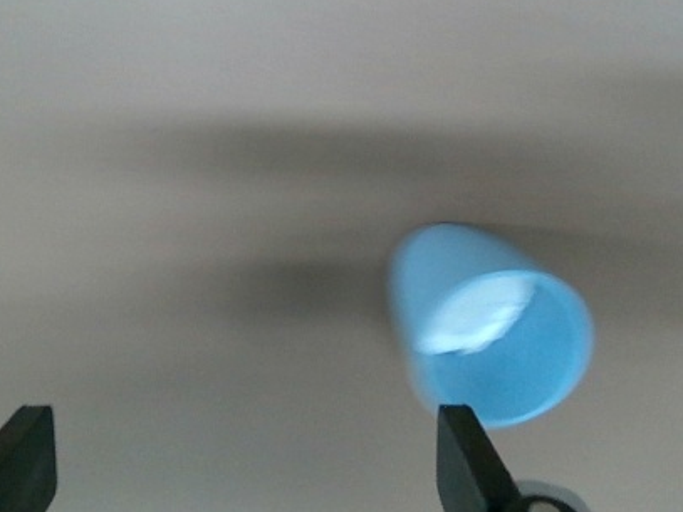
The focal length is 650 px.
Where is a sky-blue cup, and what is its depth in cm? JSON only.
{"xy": [494, 333], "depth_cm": 34.8}
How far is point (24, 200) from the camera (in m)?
0.37
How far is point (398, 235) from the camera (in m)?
0.39
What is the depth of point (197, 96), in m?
0.36
